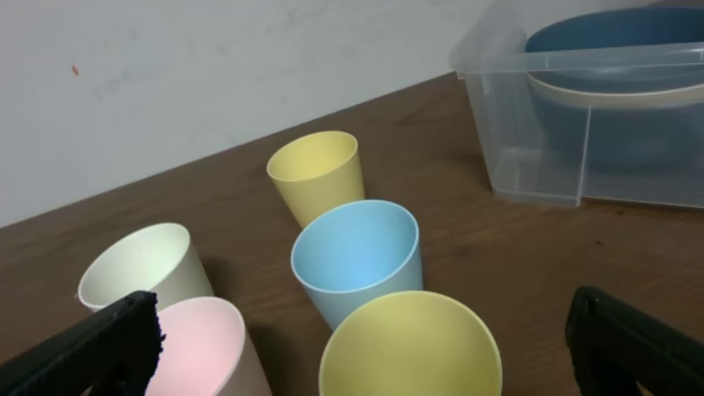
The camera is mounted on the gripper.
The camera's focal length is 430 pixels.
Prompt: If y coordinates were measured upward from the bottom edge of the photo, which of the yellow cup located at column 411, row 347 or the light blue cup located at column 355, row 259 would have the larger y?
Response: the light blue cup

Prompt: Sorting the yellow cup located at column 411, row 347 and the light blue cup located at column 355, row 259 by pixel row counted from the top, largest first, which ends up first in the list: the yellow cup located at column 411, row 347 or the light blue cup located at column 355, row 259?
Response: the yellow cup

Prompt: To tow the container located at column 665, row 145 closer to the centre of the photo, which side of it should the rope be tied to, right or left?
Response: left

